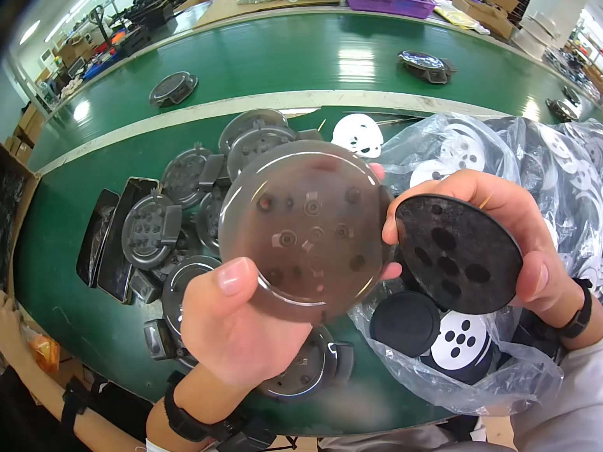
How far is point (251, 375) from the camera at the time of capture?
0.113 m

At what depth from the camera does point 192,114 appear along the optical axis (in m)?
0.328

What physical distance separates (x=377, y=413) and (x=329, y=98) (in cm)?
39.2

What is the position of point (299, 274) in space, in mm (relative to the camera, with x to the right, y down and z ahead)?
(-1, 24, 117)

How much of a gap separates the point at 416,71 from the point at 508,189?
374mm

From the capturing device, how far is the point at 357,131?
271mm

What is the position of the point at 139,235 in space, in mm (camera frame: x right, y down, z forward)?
(-197, 12, 242)

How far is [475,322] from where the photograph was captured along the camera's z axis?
16.7 cm

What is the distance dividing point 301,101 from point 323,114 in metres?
0.042

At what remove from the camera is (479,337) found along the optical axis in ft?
0.531

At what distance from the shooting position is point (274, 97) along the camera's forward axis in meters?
0.316

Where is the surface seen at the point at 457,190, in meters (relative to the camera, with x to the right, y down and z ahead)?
(0.068, -0.015, 0.089)

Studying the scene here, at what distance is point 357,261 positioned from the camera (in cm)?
12.4

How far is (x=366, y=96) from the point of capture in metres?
0.304

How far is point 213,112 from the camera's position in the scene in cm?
32.2

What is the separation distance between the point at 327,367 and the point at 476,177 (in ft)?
0.621
